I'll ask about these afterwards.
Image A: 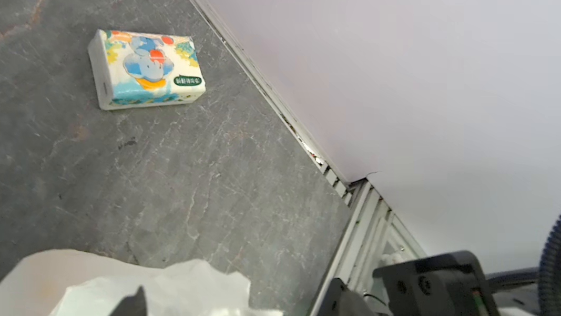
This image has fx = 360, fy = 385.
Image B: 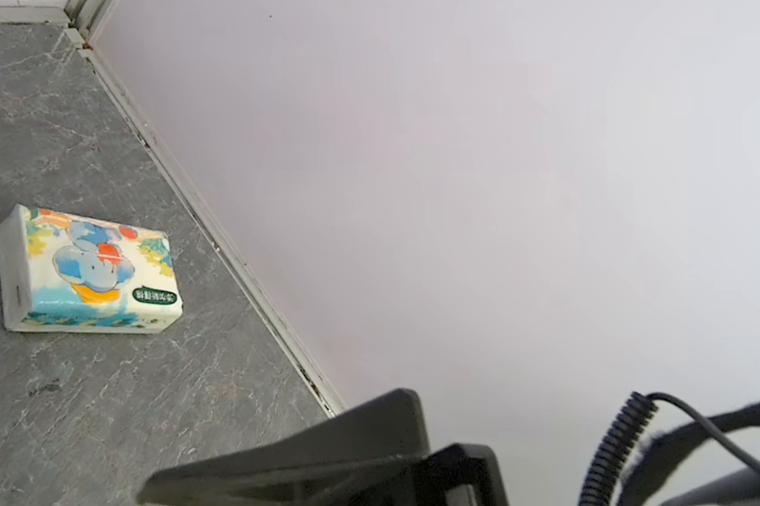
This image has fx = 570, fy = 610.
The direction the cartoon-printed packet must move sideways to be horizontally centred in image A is right.
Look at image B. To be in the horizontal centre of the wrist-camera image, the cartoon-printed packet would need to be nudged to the right.
